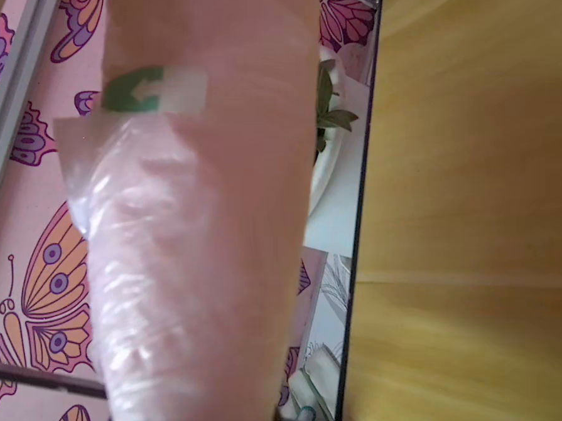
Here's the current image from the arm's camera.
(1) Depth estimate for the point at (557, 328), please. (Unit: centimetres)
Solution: 12 centimetres
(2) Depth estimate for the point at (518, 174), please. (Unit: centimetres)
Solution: 14 centimetres
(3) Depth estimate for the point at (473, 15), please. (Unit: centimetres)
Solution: 17 centimetres
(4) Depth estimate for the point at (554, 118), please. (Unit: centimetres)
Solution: 13 centimetres
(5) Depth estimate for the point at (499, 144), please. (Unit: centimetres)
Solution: 15 centimetres
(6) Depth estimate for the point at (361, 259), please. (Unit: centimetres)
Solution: 19 centimetres
